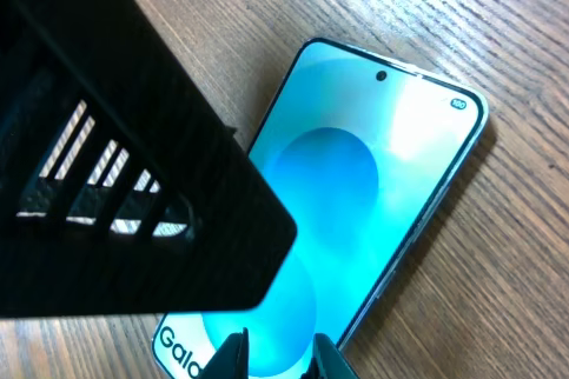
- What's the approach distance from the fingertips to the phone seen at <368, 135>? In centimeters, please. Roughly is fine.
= 5
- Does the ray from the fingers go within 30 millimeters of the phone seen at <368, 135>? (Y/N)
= N
